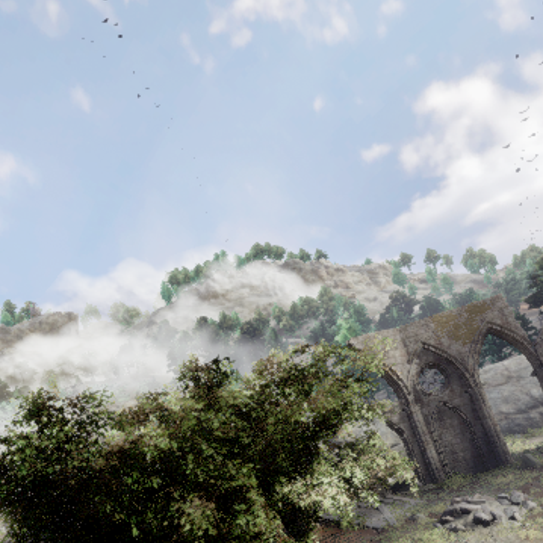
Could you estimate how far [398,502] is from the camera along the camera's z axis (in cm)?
2582

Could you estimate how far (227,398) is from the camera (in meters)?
12.3

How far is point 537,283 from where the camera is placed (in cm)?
5350

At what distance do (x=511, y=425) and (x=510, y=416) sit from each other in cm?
81

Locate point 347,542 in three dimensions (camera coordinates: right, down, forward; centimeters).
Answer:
(362, 1328, 2214)

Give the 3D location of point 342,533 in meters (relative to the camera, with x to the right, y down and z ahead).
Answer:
(3.59, 13.59, 23.47)

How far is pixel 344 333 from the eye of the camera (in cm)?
5608

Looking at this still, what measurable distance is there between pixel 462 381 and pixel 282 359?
16269 millimetres

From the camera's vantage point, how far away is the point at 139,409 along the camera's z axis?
12.9 metres

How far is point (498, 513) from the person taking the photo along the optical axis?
67.7 ft

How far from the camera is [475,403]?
30.0 m

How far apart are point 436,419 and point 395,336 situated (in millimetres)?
5673

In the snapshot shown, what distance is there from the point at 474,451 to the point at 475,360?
5.50m

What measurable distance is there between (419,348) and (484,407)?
16.5 feet

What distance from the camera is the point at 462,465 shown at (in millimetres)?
29011

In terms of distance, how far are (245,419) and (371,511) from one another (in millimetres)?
15660

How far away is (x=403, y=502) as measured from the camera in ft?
84.5

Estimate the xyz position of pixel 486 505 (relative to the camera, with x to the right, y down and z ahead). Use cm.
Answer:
(946, 1067, 2133)
